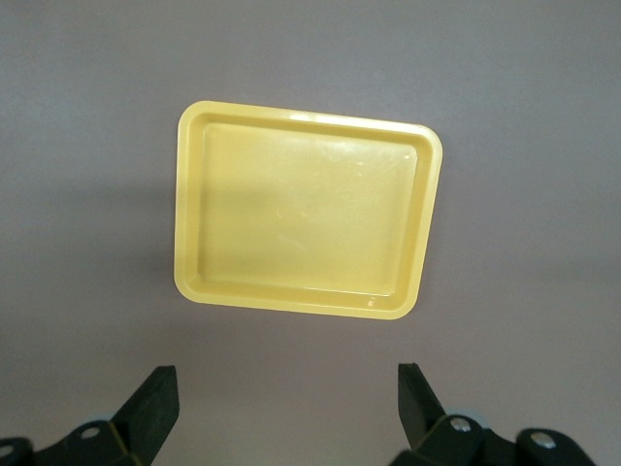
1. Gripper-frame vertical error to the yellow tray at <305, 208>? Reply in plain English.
The gripper's vertical error to the yellow tray at <305, 208>, expressed in its own frame, is 5.4 centimetres up.
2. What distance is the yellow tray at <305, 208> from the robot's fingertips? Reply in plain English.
The yellow tray at <305, 208> lies roughly 36.6 centimetres from the fingertips.
